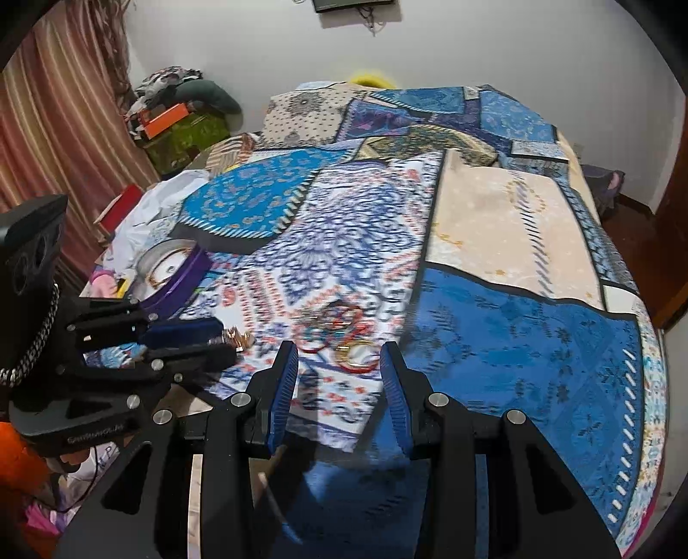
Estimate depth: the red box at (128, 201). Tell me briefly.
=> Somewhere near 94.7cm.
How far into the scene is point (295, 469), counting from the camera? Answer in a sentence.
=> Its depth is about 9.0cm.
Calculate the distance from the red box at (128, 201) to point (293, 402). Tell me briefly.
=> About 135.8cm.
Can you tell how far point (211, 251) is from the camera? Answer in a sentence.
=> It's 30.5cm away.
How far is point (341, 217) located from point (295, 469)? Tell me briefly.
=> About 17.9cm, straight-line.
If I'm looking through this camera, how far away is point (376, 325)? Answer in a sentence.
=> I'd say 15.4cm.
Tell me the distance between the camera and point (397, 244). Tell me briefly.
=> About 19.5cm from the camera.
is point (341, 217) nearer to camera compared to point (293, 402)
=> No
